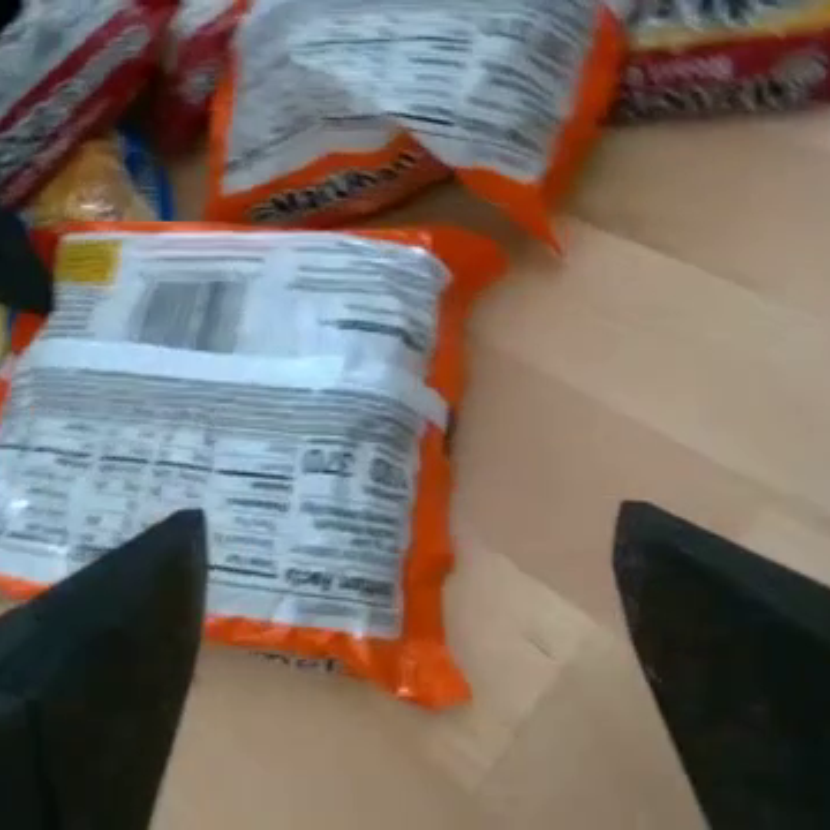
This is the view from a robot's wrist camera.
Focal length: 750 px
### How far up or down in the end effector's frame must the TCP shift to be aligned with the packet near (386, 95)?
2.6 in up.

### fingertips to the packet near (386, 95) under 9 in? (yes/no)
Yes.

